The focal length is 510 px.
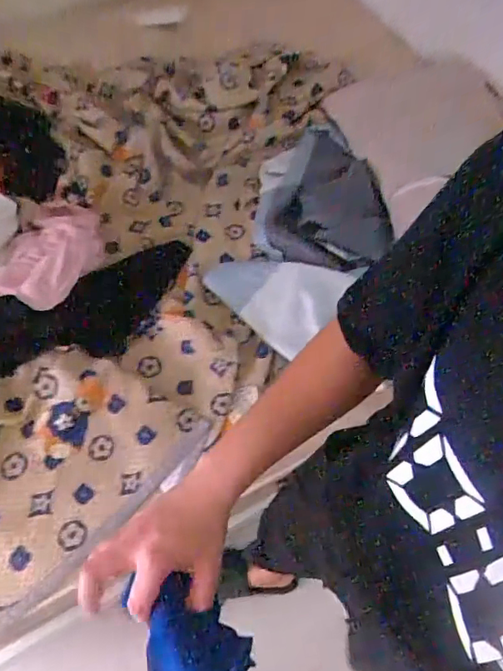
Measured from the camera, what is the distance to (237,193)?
1.409 meters

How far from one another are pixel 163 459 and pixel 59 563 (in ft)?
0.892

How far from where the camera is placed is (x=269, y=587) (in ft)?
4.386

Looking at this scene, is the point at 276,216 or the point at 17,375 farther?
the point at 276,216

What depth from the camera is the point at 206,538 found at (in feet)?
1.487

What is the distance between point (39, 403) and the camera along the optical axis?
109.6cm

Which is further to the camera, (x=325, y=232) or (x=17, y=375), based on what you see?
(x=325, y=232)

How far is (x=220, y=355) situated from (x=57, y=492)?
0.447m

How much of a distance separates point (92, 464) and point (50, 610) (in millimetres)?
289

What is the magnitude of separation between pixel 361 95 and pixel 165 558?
1522 millimetres

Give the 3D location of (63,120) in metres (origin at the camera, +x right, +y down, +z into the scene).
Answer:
(-0.562, -0.644, 1.527)

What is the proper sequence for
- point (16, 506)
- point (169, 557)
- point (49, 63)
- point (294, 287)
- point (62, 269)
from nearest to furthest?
1. point (169, 557)
2. point (16, 506)
3. point (62, 269)
4. point (294, 287)
5. point (49, 63)

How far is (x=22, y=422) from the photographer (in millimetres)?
1083

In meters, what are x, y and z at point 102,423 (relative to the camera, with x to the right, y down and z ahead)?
(-0.326, 0.191, 1.103)

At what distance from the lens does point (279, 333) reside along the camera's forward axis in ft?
3.938

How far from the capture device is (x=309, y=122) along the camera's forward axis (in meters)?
1.525

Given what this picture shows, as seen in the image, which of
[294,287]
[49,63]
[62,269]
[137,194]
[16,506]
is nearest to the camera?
[16,506]

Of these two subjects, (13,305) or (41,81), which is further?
(41,81)

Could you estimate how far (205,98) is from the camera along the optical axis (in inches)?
60.86

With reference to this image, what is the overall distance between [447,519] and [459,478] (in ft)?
0.165

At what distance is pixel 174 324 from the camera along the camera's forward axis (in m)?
1.195

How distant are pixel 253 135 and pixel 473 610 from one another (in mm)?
1344

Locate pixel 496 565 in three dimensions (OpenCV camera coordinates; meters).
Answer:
(0.155, 0.146, 0.317)
